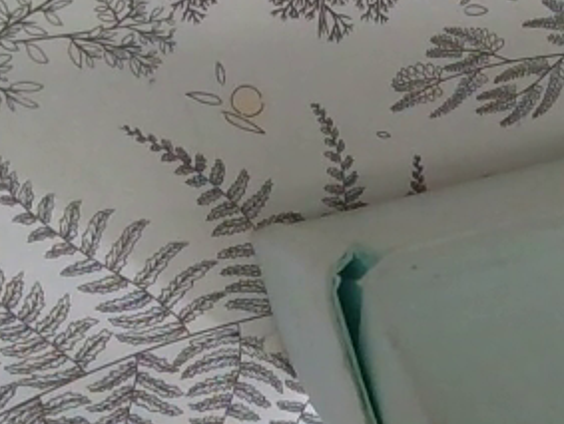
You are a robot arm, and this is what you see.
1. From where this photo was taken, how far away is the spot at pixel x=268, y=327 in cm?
19.3 cm.
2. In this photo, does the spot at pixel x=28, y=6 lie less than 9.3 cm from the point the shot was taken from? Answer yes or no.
No.
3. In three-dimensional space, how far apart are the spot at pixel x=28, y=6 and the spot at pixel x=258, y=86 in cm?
5.1 cm.
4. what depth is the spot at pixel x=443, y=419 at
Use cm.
8.7 cm.
